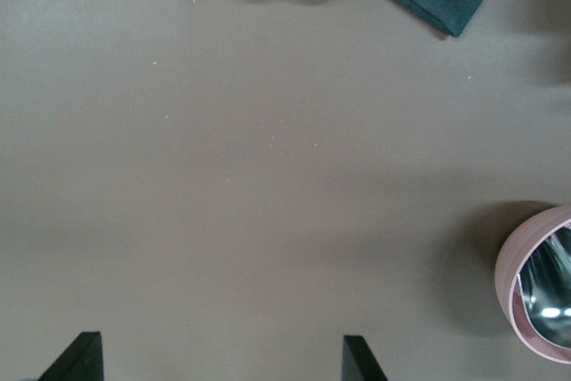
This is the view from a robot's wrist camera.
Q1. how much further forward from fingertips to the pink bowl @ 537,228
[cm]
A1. The fingertips would draw even with the pink bowl @ 537,228 after a forward move of 28.7 centimetres.

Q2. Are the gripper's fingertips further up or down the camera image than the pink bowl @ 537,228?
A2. The gripper's fingertips are further down in the camera image.

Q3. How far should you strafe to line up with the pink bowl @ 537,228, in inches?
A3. Compared with the fingertips, the pink bowl @ 537,228 sits off to the side by 13.1 inches to the right.

